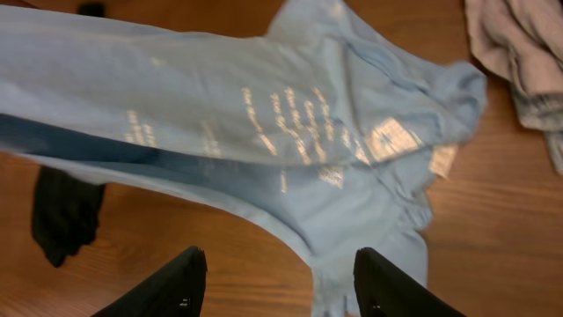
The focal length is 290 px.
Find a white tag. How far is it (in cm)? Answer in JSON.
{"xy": [444, 153], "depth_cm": 34.8}
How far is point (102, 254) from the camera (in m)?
0.55
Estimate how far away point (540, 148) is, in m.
0.31
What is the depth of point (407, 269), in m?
0.34
